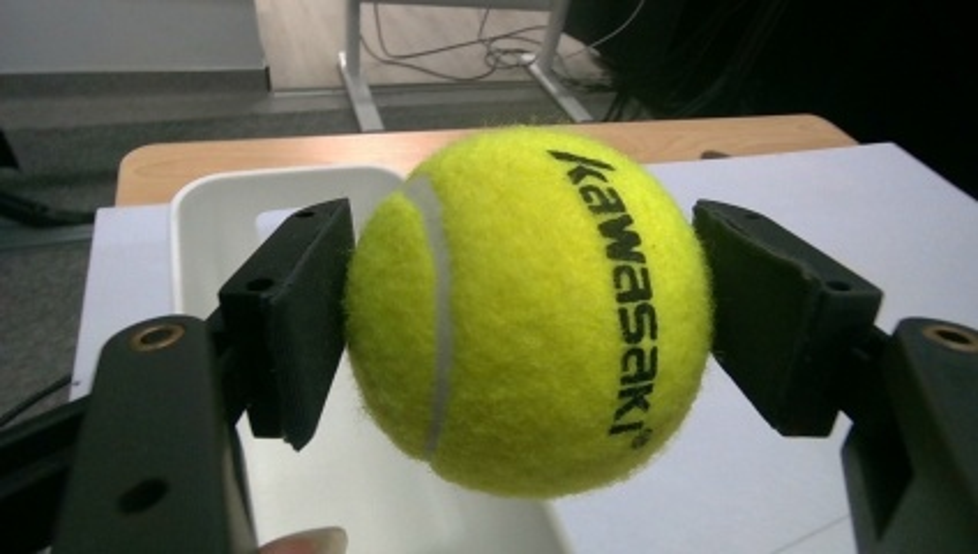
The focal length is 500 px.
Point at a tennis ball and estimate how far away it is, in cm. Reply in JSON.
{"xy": [527, 287], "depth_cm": 7.5}
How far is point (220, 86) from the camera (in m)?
1.634
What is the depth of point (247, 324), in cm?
7.5
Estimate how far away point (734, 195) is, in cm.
46.2
